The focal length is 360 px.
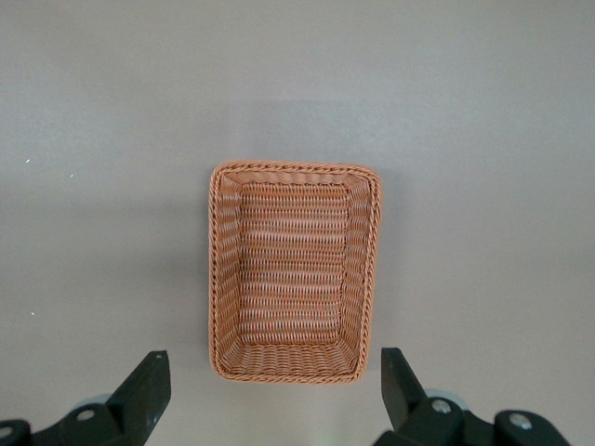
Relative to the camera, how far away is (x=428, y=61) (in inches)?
21.14

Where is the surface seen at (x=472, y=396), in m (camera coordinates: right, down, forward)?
(0.307, 0.305, 0.633)

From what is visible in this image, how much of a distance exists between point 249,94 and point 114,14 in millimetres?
227

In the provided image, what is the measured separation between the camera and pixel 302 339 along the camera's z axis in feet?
2.01

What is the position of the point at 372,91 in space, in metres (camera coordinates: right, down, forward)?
(0.110, -0.202, 0.544)

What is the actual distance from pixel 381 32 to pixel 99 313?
63.7 centimetres

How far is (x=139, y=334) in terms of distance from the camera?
2.002 ft

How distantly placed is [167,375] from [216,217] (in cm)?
38.5

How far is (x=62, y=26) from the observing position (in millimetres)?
527

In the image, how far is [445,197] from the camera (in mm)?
572

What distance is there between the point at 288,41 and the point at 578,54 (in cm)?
43.5

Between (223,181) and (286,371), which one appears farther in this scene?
(286,371)

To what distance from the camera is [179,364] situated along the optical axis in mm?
620

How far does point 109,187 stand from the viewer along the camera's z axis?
22.37 inches

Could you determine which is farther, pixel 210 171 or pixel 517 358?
pixel 517 358

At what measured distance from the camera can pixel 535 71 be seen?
539 millimetres

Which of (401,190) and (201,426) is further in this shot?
(201,426)

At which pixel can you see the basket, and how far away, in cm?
(293, 269), 58.9 cm
